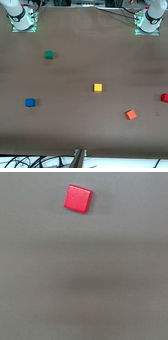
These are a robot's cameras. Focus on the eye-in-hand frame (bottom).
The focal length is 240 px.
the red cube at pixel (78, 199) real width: 5.5 cm
